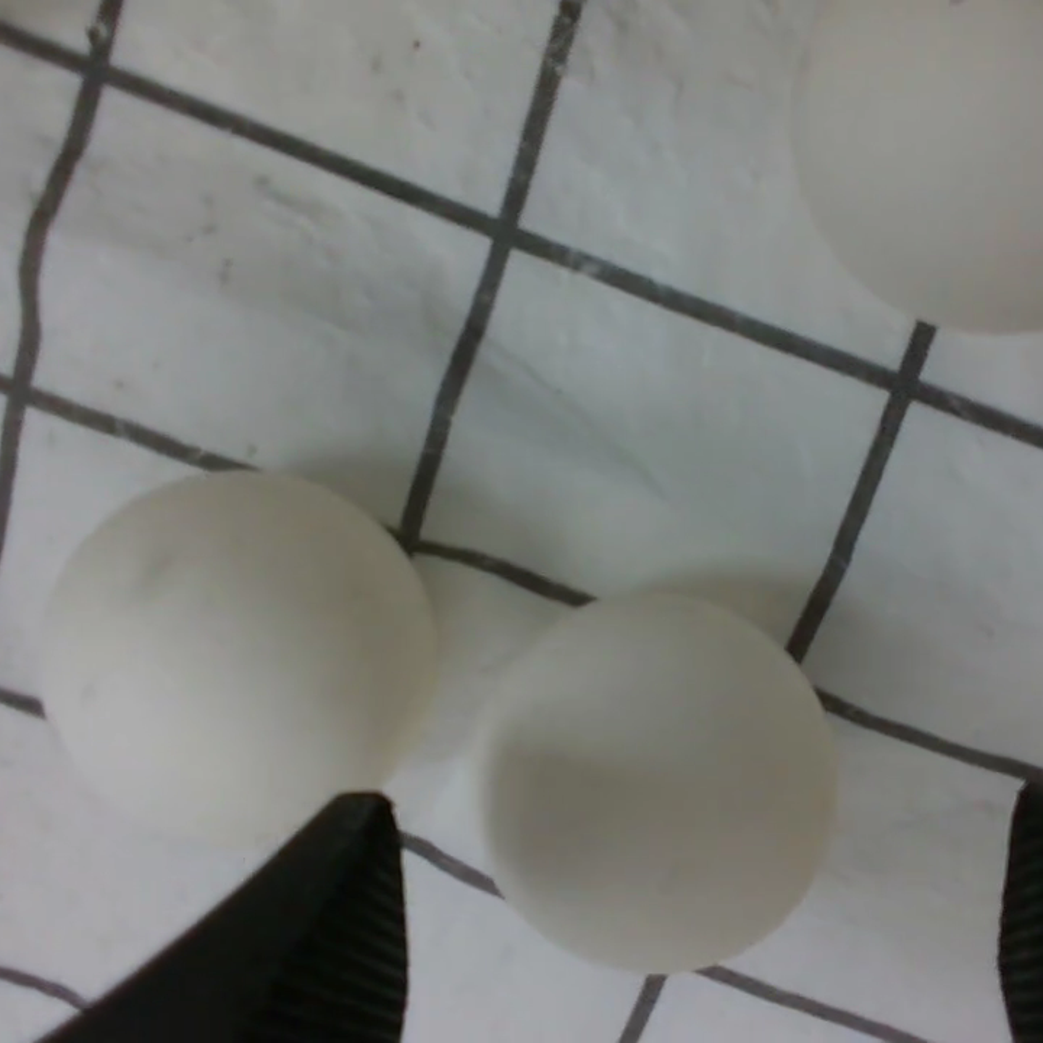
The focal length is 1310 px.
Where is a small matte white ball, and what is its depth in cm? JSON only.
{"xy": [242, 646], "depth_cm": 13.0}
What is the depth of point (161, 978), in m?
0.084
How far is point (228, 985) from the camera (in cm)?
8.3
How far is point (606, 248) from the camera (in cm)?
14.6
